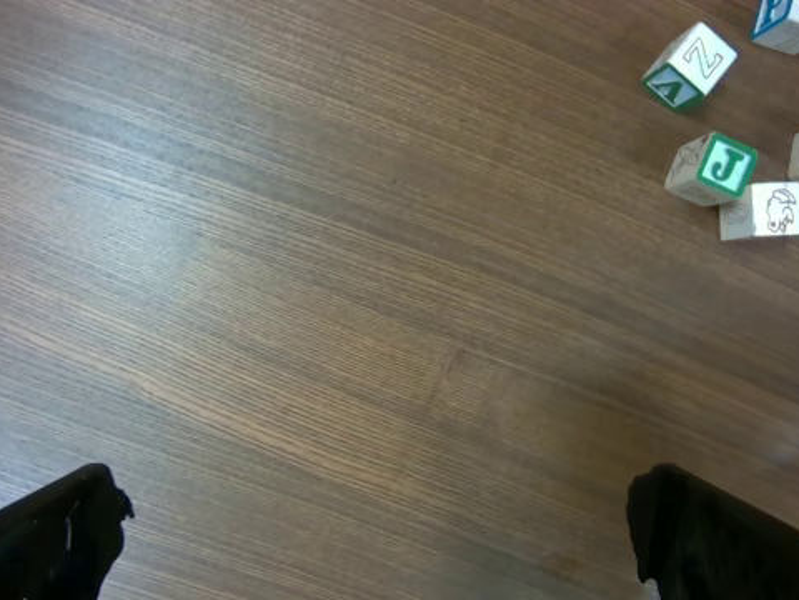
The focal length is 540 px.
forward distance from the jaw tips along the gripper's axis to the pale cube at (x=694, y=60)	26.3 cm.
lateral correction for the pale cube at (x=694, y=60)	Right.
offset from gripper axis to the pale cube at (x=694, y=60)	Right 17.7 cm, up 6.1 cm.
